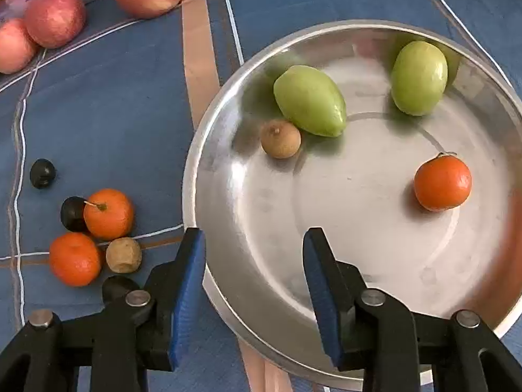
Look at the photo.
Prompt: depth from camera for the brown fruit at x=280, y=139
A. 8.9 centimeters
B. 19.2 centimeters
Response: B

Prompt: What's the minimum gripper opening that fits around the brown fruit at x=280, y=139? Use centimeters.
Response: 2.5 centimeters.

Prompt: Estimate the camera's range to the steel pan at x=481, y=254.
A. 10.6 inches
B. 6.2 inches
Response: B

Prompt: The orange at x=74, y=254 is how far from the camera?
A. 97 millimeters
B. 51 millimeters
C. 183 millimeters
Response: C

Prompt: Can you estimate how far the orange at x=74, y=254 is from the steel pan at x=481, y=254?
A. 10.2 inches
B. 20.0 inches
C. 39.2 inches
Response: A

